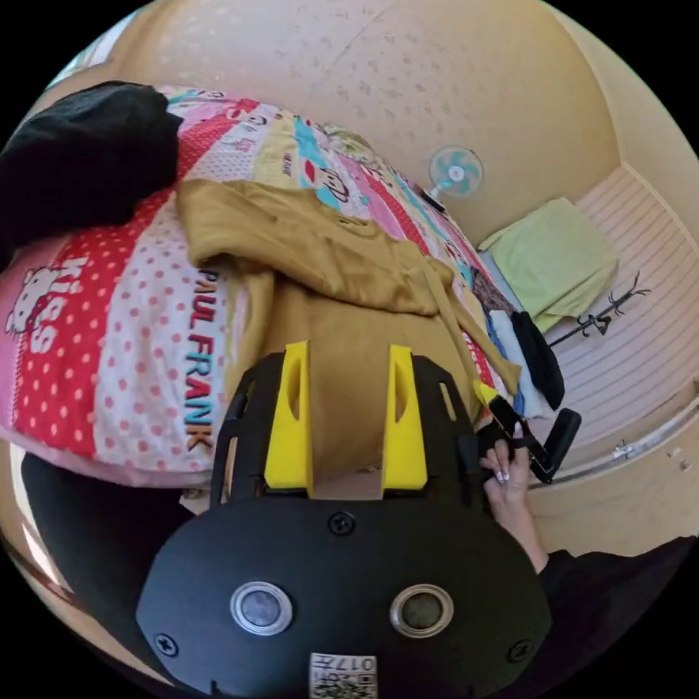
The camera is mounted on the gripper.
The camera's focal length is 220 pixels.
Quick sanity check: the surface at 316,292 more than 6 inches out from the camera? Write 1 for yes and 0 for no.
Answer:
1
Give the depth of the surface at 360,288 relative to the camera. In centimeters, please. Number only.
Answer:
33
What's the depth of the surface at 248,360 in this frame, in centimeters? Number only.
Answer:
20
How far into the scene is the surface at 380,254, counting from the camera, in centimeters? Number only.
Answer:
42
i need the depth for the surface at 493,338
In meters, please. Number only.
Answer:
0.69
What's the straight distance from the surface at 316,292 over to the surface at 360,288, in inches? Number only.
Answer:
3
